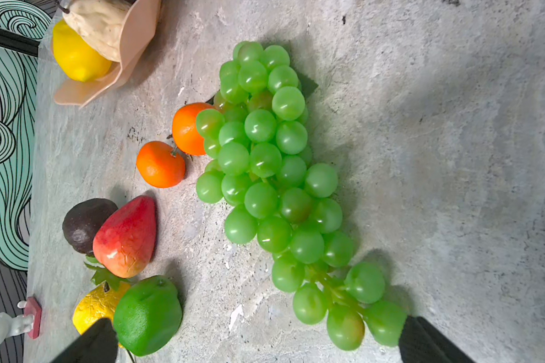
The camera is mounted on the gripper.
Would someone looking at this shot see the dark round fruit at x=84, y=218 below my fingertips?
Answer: No.
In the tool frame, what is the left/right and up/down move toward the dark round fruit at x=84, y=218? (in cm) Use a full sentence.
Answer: The sideways and vertical offset from the gripper's axis to the dark round fruit at x=84, y=218 is 18.1 centimeters left and 11.4 centimeters down.
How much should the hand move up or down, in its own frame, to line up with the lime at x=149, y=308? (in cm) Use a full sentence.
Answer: The up/down offset of the lime at x=149, y=308 from the tool axis, in the gripper's own frame, is 12.5 centimeters down.
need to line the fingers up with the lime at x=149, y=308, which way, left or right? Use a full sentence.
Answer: Horizontally, the lime at x=149, y=308 is offset from the gripper to the left.
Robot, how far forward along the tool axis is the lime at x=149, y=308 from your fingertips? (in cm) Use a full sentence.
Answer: Along where the gripper points, the separation between its tips and the lime at x=149, y=308 is 11.0 centimeters.
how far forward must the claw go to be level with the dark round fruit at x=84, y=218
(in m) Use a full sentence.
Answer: For the fingertips to be even with the dark round fruit at x=84, y=218, the arm must advance 0.206 meters.
